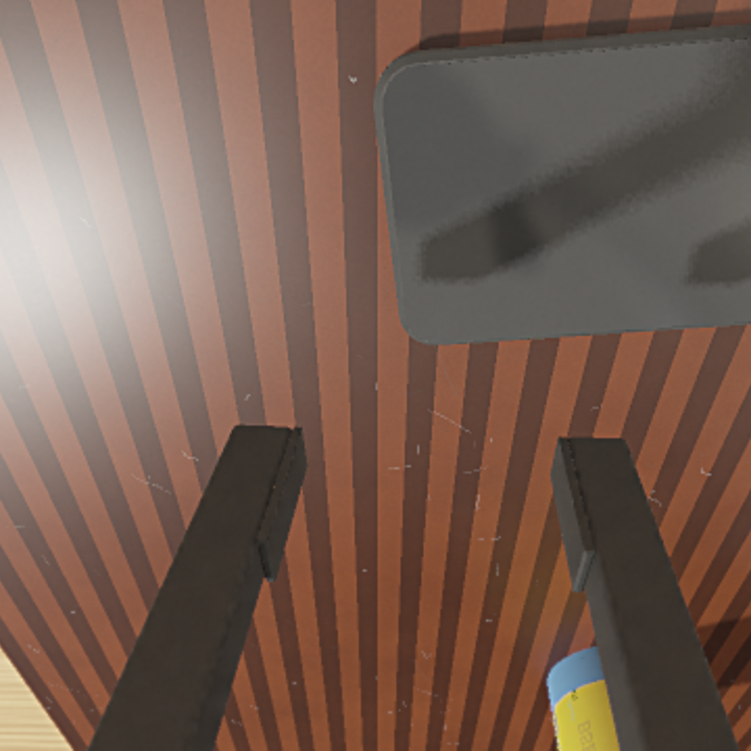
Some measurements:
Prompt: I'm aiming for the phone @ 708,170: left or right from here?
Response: That's right.

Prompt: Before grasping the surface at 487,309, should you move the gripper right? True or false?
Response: true

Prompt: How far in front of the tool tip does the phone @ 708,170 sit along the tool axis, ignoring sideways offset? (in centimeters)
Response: Still 5cm.

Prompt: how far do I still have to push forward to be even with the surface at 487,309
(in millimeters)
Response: Still 47mm.

